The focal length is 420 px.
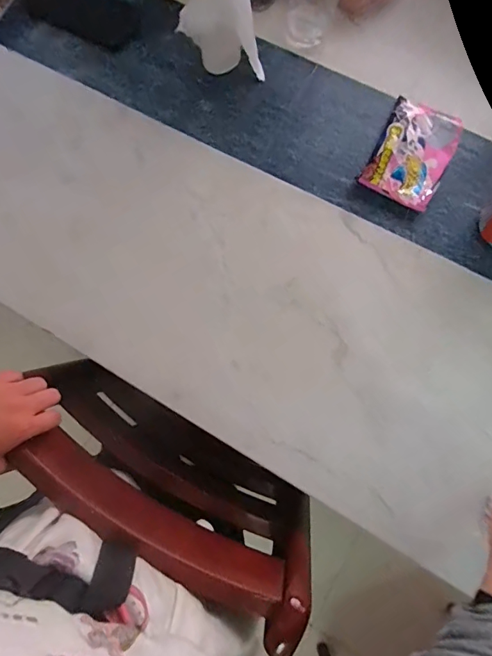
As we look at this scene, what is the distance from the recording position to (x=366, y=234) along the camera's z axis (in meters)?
0.569

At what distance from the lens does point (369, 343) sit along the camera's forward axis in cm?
54.2

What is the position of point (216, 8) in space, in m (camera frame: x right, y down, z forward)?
(-0.035, -0.382, 0.506)

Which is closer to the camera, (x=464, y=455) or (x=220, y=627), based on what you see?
(x=220, y=627)

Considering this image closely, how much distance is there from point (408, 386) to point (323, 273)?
0.179 m

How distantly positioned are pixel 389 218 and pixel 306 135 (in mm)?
167

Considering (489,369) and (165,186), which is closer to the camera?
(489,369)

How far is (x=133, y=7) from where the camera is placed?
0.657 meters

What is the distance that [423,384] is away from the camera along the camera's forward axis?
533 mm

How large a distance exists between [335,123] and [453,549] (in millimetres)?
571

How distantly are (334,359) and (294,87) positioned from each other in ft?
1.325

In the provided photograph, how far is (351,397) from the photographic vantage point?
52.6 cm

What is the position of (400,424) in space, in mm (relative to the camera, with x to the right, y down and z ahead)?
(192, 120, 526)

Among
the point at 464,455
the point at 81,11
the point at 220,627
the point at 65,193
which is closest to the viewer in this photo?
the point at 220,627

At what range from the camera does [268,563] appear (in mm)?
458

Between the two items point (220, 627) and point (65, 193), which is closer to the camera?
point (220, 627)

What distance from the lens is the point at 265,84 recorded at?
0.626 metres

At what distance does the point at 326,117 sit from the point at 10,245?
473 mm

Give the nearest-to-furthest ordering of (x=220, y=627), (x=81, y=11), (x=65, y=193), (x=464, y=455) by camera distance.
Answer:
(x=220, y=627)
(x=464, y=455)
(x=65, y=193)
(x=81, y=11)

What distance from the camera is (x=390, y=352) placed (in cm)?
54.2

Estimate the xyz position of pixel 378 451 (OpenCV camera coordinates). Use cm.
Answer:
(16.3, 15.1, 52.0)

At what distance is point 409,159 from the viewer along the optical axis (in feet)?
1.888

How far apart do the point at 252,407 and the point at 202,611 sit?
216 millimetres
